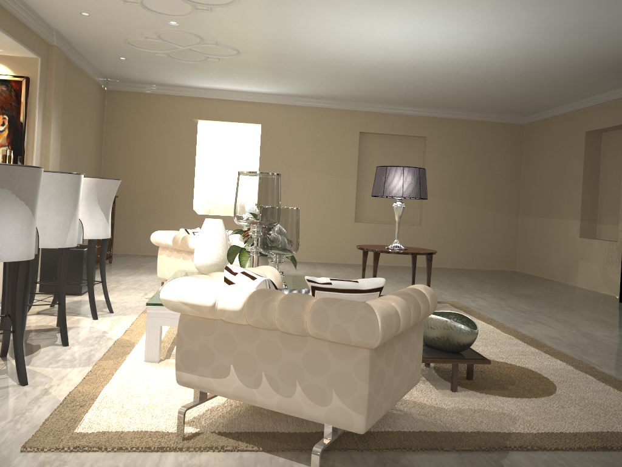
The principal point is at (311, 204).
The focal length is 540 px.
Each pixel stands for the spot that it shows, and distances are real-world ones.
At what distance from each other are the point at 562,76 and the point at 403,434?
16.4 feet

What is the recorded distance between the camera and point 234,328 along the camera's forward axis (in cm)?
184

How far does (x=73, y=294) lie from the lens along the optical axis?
437 cm

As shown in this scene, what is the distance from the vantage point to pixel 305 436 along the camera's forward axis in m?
1.92

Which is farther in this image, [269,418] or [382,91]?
[382,91]

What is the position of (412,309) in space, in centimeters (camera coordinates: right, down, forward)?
(34, 36, 182)

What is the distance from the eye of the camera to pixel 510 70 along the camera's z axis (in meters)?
5.69

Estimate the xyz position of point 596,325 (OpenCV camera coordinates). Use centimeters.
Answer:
(229, 97, 431)

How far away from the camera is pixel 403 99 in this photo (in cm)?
749

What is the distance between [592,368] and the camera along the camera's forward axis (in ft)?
9.88

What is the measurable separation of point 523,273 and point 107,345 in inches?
254

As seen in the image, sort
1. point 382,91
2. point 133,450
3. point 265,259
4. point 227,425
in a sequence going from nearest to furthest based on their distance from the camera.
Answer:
point 133,450, point 227,425, point 265,259, point 382,91

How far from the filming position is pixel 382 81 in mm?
6483

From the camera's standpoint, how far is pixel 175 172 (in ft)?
24.9

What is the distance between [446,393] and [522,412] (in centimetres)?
33

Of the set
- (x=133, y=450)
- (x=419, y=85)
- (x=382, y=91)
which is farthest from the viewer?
(x=382, y=91)

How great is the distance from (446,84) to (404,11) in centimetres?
248

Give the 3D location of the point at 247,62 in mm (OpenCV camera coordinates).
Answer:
(-705, -1579, 5974)

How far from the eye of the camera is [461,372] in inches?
110

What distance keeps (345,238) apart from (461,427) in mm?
5830

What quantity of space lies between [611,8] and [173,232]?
3.68 m

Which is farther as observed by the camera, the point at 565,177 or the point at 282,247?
the point at 565,177
